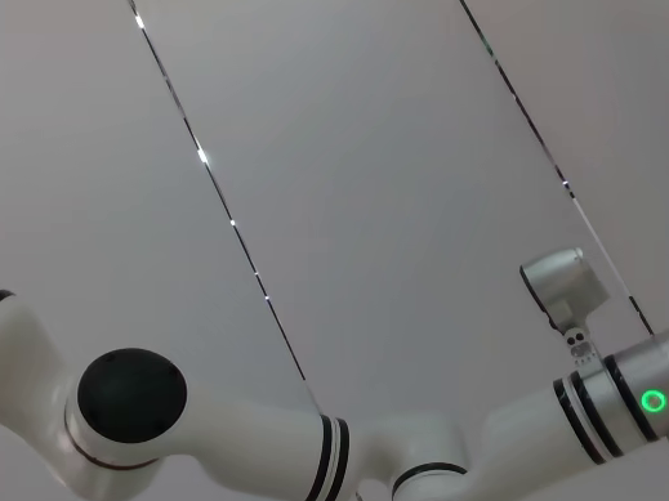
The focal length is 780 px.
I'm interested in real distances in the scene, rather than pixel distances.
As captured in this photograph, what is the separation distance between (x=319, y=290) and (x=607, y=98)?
390 mm

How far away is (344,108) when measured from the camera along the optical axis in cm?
96.3

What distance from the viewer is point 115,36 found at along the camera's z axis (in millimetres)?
964

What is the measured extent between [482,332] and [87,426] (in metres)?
0.548

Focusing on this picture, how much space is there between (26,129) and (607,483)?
31.10 inches

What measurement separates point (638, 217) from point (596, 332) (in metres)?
0.145

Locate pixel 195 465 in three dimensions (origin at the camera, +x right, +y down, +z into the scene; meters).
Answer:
(-0.156, 0.241, 0.876)

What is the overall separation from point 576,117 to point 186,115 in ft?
1.530

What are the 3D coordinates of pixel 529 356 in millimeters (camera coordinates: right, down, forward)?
(228, 124, 914)

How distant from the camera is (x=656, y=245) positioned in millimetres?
870

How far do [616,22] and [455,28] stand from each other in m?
0.215

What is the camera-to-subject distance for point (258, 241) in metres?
0.930

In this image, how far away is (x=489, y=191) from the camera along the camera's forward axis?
94.9 cm

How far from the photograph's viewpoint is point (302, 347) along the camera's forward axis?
91.0cm

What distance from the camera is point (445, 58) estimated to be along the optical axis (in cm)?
97.5

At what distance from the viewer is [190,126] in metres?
0.954

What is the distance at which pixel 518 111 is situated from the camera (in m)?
0.967

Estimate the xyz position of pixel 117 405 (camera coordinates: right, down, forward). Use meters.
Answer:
(-0.133, 0.095, 0.481)
